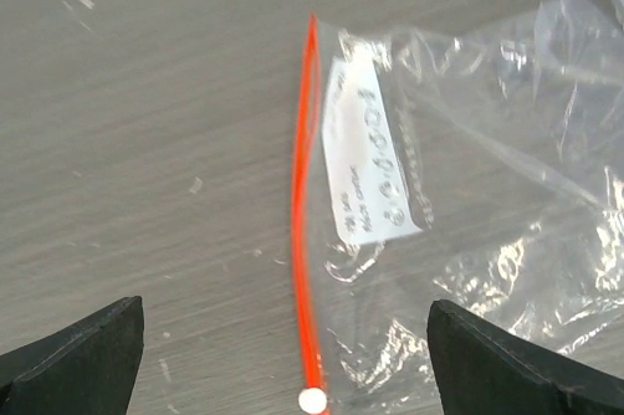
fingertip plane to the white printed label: 18cm
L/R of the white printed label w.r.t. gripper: Right
